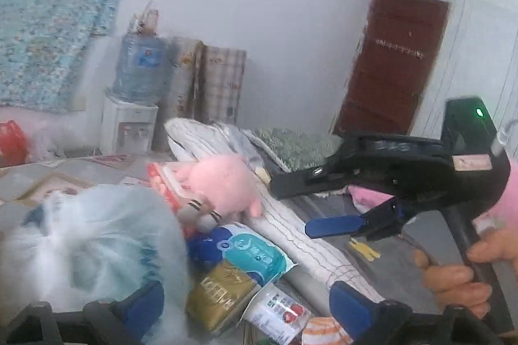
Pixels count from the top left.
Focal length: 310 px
Down or up: in the picture, where is the teal pack compared with the orange-striped sock?
Up
If the robot picked up the teal pack and carried it to the pale plastic bag at <88, 250>, would that object end up farther from the camera or closer to it than where it started?
Closer
To bring the pink plush toy to the pale plastic bag at <88, 250>, should the robot move it toward the left or the right side of the image?
Left
The pale plastic bag at <88, 250> is where the pink plush toy needs to go. Does it have to move closer to the camera or farther from the camera?
Closer
Locate the teal pack first; is the pale plastic bag at <88, 250> on its left or right side in the image?
Left
Which horizontal direction does the pink plush toy take toward the orange-striped sock in this image, right or left?
Right
Taking the small strawberry-print cup as reference, does the pale plastic bag at <88, 250> lie to the right or left of it in the picture?
Left
Compared with the pink plush toy, is the pale plastic bag at <88, 250> down or up in the picture?
Down
